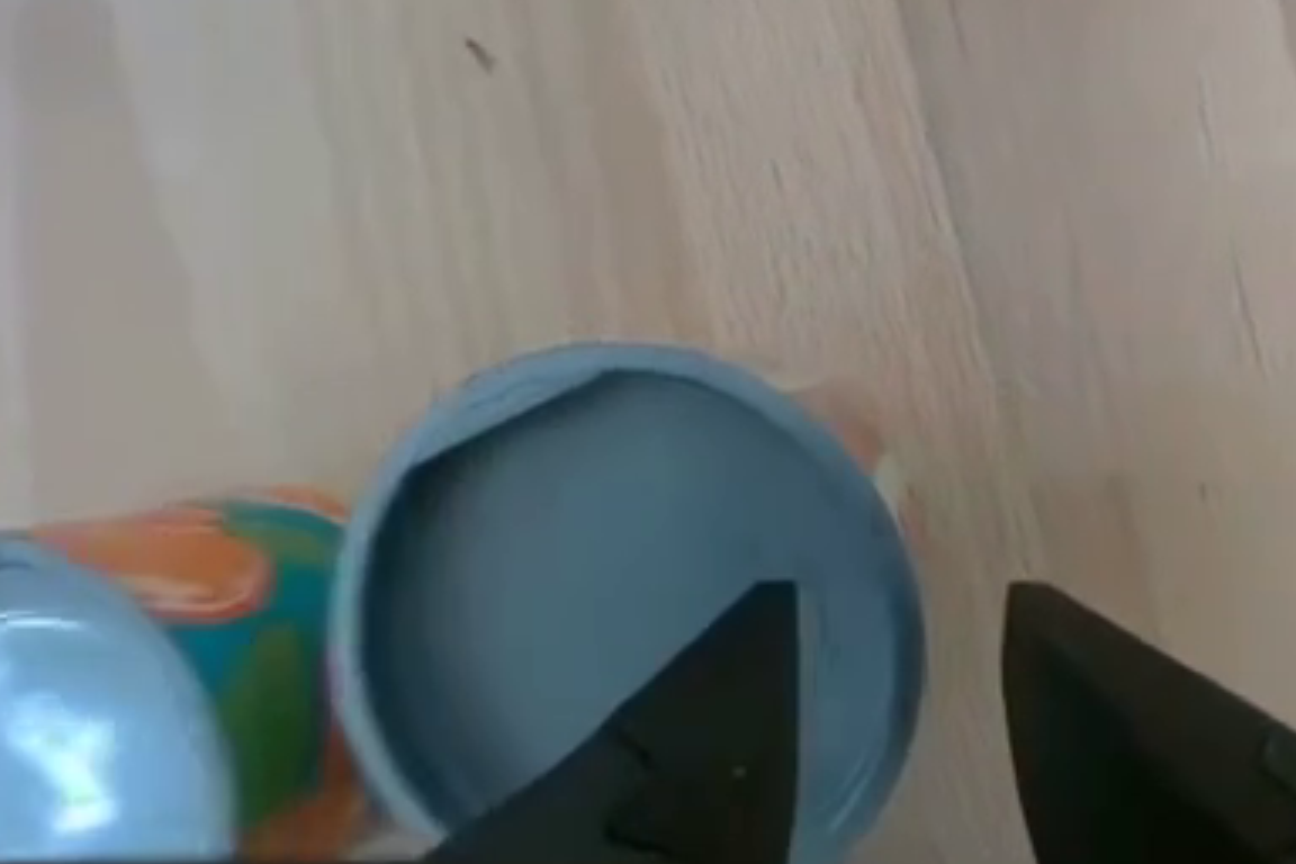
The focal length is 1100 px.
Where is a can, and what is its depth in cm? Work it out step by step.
Location: (619, 480)
Endpoints: (338, 565), (923, 644)
Size in pixels = √((923 - 338)² + (644 - 565)²) = 590 px
Real size ≈ 6.2 cm
Depth = focal length × real size / size in pixels = 1100 × 6.2 / 590 = 11.6 cm
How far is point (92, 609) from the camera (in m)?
0.121
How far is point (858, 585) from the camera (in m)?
0.111
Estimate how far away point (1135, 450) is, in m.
0.205
